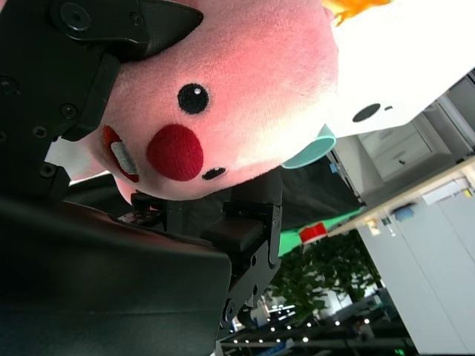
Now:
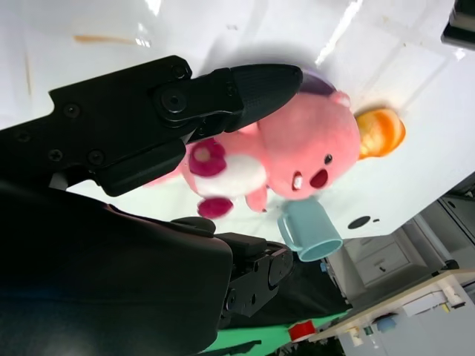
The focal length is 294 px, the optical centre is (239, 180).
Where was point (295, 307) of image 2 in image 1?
[303, 212]
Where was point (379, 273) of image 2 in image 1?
[398, 166]
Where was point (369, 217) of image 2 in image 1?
[378, 105]
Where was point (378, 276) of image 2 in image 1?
[397, 169]
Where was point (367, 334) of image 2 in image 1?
[385, 224]
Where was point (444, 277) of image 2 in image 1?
[469, 164]
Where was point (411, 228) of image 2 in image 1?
[436, 114]
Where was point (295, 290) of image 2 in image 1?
[303, 195]
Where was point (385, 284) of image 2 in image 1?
[404, 176]
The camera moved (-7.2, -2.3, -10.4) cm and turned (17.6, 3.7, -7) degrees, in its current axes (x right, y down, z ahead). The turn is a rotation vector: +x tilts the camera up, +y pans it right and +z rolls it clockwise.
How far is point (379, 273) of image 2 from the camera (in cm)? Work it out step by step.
Same point in image 1: (398, 166)
Lens distortion: small
With the camera's turn undone = (398, 166) rotated by (-17.6, -3.7, 7) degrees = (375, 276)
Parallax in x = 375 - 379 = -4 px, too small to triangulate
Depth ≈ 189.0 cm
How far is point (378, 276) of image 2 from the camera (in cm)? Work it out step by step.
Same point in image 1: (397, 169)
Lens distortion: small
With the camera's turn undone = (397, 169) rotated by (-17.6, -3.7, 7) degrees = (374, 279)
Parallax in x = 374 - 378 = -4 px, too small to triangulate
Depth ≈ 189.6 cm
